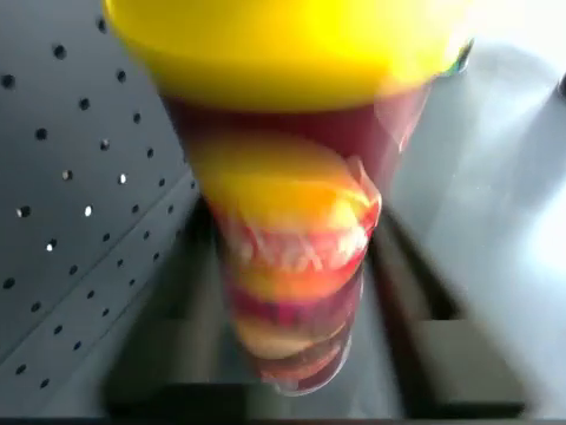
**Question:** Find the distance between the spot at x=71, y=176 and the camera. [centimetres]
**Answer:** Roughly 18.6 centimetres from the viewpoint.

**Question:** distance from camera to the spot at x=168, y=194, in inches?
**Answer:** The camera is 10.1 inches from the spot at x=168, y=194.

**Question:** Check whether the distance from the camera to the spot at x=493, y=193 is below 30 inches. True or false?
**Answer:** true

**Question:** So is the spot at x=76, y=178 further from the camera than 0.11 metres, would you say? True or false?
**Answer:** true

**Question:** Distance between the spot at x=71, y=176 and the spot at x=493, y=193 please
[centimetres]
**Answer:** Close to 29.1 centimetres.

